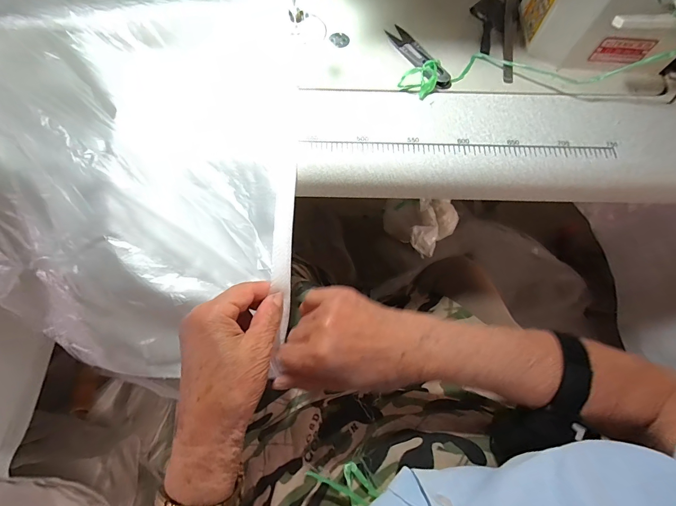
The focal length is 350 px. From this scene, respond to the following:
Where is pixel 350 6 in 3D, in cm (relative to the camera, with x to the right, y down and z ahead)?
(1.5, -28.5, 40.2)

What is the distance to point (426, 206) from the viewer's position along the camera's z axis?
20.00 inches

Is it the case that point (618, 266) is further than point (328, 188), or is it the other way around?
point (618, 266)

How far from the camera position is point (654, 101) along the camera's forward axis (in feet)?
1.166

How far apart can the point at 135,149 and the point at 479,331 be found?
0.324m

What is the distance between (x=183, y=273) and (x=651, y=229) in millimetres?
719

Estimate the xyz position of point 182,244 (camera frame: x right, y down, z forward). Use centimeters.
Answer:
(-14.0, -0.8, 31.4)

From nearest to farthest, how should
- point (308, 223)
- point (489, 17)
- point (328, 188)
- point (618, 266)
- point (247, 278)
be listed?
point (247, 278) < point (328, 188) < point (489, 17) < point (618, 266) < point (308, 223)

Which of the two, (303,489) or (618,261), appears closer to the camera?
(303,489)

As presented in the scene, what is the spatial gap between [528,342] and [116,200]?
35.2 cm

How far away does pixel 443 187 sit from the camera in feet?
1.139

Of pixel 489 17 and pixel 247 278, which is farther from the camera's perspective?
pixel 489 17

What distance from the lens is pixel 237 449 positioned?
220 mm

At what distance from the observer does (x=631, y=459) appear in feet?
0.712

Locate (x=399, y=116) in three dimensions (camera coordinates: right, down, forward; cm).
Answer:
(6.3, -13.9, 35.6)

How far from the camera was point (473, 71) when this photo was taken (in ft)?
1.222

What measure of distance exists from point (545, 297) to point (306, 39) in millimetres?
737

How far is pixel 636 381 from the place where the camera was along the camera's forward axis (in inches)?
9.94

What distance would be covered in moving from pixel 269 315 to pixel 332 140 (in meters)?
0.182

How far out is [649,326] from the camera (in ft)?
1.864

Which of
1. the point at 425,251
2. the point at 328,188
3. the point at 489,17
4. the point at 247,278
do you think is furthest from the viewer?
the point at 425,251

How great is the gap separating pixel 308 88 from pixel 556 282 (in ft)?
2.322

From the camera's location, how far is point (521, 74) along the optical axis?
0.369 metres
